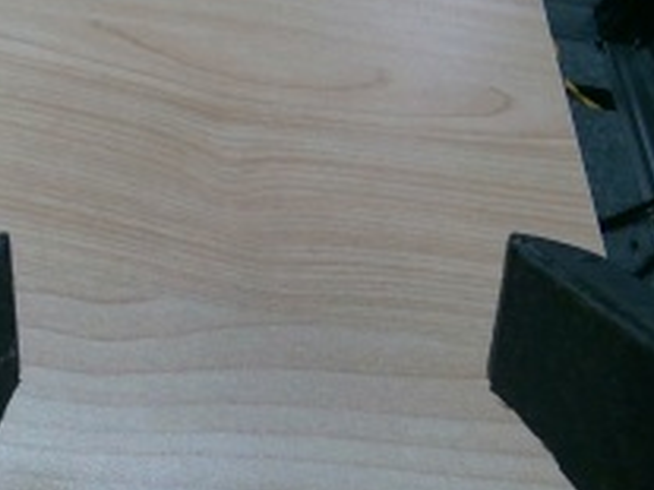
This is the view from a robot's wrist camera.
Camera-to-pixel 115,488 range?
The z-distance from the camera to pixel 115,488 is 5.7 inches.
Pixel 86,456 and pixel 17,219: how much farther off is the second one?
From the camera, pixel 17,219 is more distant than pixel 86,456 by 1.0 inches.
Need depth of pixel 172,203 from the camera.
The depth of pixel 172,203 is 7.3 inches.
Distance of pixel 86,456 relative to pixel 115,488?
The distance of pixel 115,488 from pixel 86,456 is about 0.4 inches.
